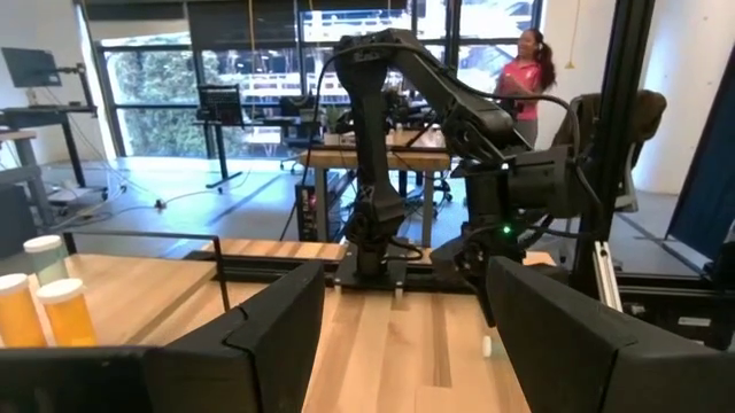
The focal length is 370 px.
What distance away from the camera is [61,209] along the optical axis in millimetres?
3315

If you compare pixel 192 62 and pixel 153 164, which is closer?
pixel 192 62

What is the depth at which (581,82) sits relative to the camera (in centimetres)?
383.9

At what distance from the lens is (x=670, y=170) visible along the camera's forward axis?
11.679 feet

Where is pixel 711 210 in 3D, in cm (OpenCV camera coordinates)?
(237.3, 0.3, 256.7)

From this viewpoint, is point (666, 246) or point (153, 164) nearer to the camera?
point (666, 246)

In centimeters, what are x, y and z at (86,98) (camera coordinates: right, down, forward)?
(-266.5, -104.9, 344.2)

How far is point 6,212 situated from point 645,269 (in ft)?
14.523

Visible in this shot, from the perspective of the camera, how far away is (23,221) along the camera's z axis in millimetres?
2717

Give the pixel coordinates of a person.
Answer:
(523, 75)

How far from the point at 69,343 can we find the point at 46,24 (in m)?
5.001

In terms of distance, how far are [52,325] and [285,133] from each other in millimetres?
4006

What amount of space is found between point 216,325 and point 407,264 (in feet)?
2.169

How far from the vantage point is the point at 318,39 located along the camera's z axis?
394.9cm

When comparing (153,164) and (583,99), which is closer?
(583,99)

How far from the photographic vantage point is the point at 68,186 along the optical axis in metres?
3.529

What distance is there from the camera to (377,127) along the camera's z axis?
60.0 centimetres

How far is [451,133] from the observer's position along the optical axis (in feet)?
1.516
